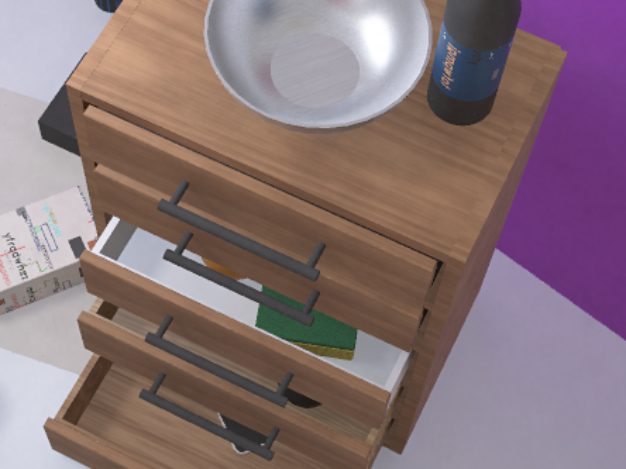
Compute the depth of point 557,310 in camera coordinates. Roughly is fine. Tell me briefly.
6 ft.
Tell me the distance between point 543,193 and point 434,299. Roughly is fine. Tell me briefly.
It comes to 2 ft.
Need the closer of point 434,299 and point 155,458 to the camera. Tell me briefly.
Going with point 434,299.
